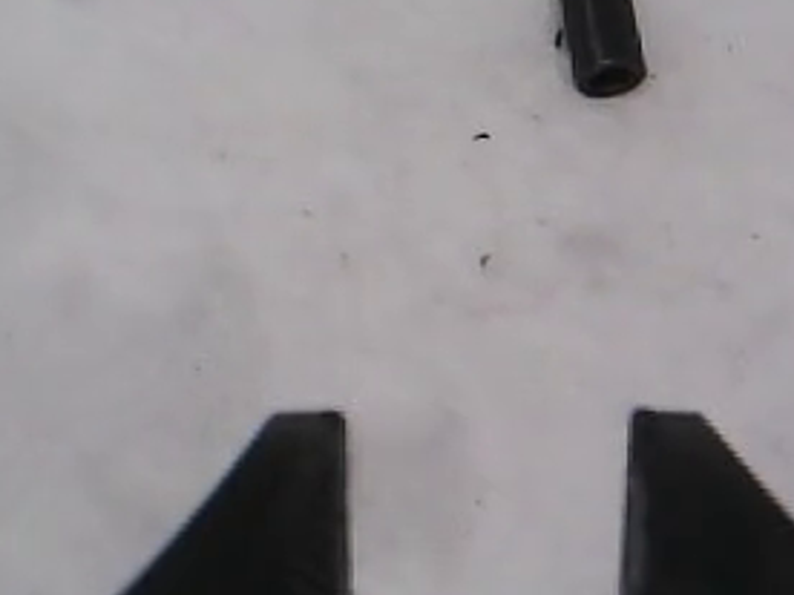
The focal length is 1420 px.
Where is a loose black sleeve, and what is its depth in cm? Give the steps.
Pixel: (602, 18)
Opposite edges: (564, 29), (638, 15)
Span in pixels = √((638 − 564)² + (29 − 15)²) = 75 px
True span ≈ 1.8 cm
Distance from the camera = focal length × true span / span in pixels = 1420 × 1.8 / 75 = 34.1 cm
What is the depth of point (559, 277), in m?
0.32
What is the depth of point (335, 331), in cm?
30.6
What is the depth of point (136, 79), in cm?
32.5
